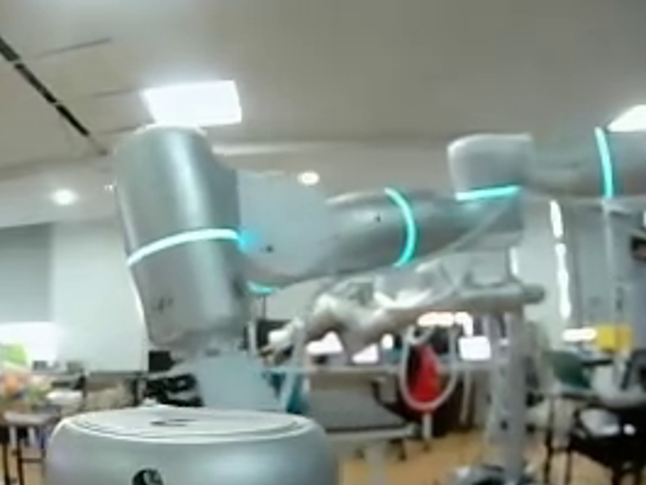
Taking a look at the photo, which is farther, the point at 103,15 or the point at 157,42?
the point at 157,42

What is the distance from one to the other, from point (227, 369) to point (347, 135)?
3.929 meters

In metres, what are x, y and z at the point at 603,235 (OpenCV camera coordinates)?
(2.802, -0.173, 4.592)

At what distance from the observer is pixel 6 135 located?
127.21 inches

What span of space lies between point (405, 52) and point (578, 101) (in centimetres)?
158.6

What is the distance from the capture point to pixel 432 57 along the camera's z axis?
303.8 cm

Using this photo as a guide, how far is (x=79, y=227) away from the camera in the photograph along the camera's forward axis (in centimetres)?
510.1

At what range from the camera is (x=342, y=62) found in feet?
10.045

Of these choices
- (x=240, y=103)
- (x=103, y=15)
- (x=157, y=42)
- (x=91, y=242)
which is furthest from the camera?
(x=91, y=242)

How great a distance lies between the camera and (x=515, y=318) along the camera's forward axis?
7.477 feet

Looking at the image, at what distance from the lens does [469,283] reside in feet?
6.745

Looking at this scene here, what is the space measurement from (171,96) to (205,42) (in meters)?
0.612

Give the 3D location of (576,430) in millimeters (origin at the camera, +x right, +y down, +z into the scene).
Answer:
(1449, 936, 2472)

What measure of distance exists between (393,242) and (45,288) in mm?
5239

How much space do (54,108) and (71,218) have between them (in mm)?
2338

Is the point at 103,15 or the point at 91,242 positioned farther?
the point at 91,242

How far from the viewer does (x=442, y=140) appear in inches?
170.86

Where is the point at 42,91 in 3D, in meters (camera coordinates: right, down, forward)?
(-1.666, -1.006, 2.781)

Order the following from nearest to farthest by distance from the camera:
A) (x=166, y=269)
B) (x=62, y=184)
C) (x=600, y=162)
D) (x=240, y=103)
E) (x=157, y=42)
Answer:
(x=166, y=269) < (x=600, y=162) < (x=157, y=42) < (x=240, y=103) < (x=62, y=184)

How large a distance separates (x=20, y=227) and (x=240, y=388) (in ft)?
18.446

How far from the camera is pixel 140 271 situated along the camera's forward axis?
1.351 feet

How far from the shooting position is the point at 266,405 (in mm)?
402
